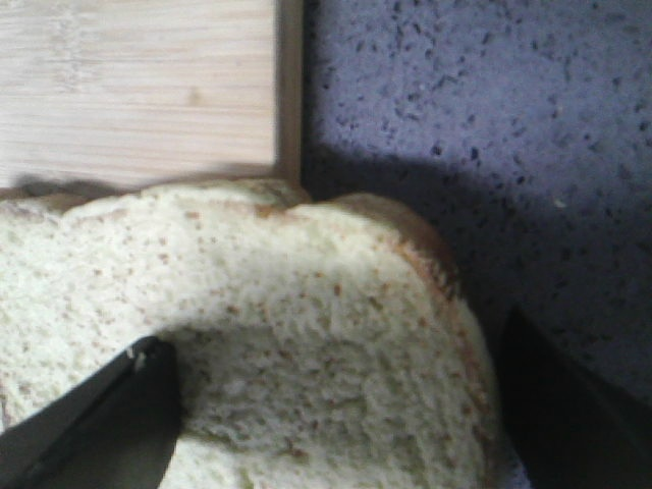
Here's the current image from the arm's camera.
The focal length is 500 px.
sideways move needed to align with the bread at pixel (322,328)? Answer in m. left by 0.003
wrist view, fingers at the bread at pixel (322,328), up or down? up
